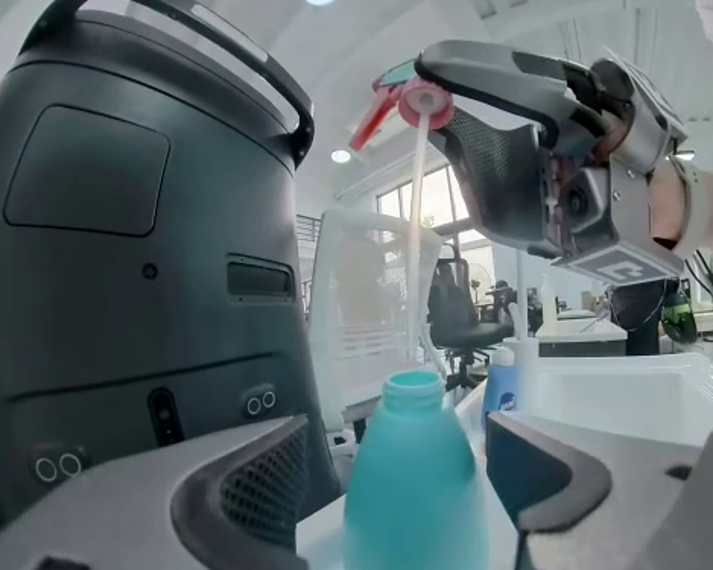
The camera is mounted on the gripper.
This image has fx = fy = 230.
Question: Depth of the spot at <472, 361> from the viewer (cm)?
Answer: around 131.3 cm

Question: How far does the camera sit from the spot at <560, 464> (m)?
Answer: around 0.033 m

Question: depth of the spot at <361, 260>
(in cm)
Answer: around 58.7 cm

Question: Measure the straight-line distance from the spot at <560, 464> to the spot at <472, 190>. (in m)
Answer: around 0.152 m

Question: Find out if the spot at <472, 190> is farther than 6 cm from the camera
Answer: yes

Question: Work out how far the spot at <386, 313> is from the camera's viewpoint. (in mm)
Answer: around 672 mm

